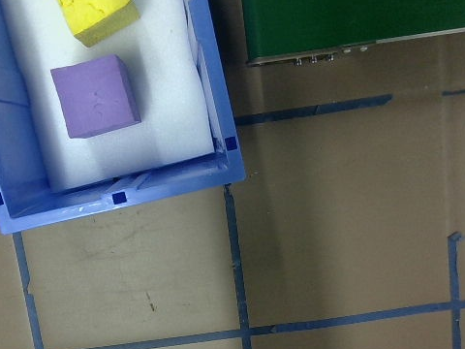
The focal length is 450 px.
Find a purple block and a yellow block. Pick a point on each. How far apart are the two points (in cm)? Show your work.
Purple block: pixel (96, 94), depth ≈ 38.1 cm
Yellow block: pixel (92, 1), depth ≈ 37.3 cm
Gap in the image plane ≈ 7.6 cm
Depth gap = 38.1 − 37.3 = 0.8 cm
Distance = √(gap in the image plane² + depth gap²) = √(7.6² + 0.8²) = 7.6 cm
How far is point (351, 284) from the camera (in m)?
0.502
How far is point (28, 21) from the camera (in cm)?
42.9
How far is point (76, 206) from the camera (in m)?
0.351
